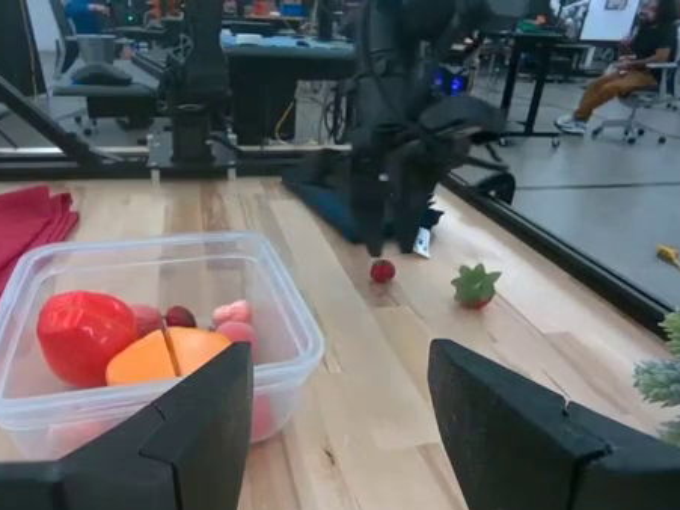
- fingertips to the red tomato located at (88, 323) under 52 cm? Return a boolean.
- true
- Tell me the along-axis distance from the gripper's tips to the small red ball located at (382, 269). Answer in cm.
- 33.2 cm
- Is the small red ball located at (382, 269) further left than the gripper is? Return a boolean.
- false
